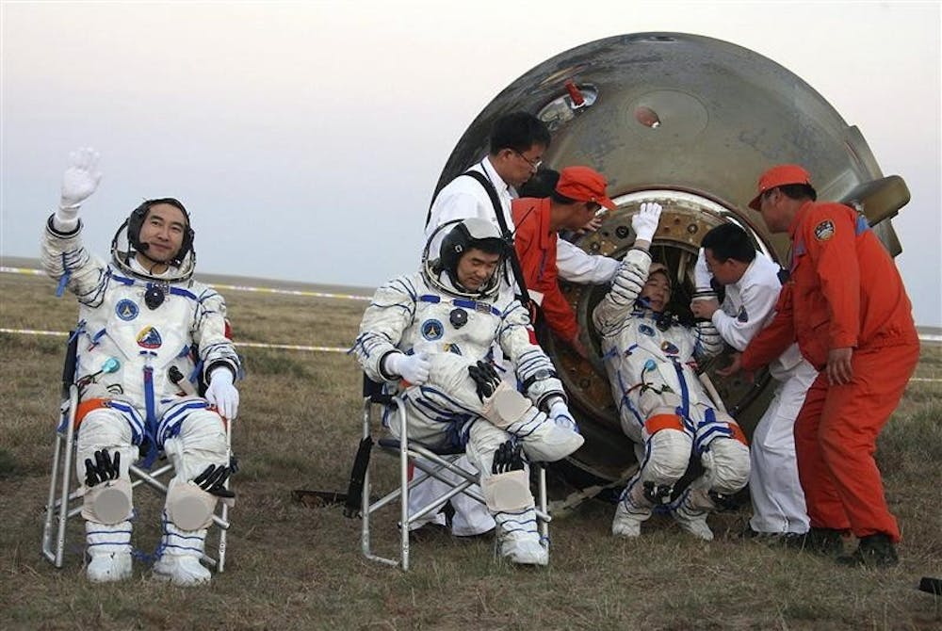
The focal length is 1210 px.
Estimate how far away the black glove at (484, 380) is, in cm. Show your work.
Endpoints: (477, 361), (491, 396)
Actual span: about 16.7 cm
Span in the image = sqrt((491 - 477)^2 + (396 - 361)^2) = 38 px
Depth = focal length * actual span / span in the image = 1210 * 16.7 / 38 = 531.8 cm
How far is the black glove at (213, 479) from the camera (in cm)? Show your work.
Endpoints: (192, 481), (229, 481)
Actual span: about 15.6 cm
Span in the image = 229 - 192 = 37 px
Depth = focal length * actual span / span in the image = 1210 * 15.6 / 37 = 510.2 cm
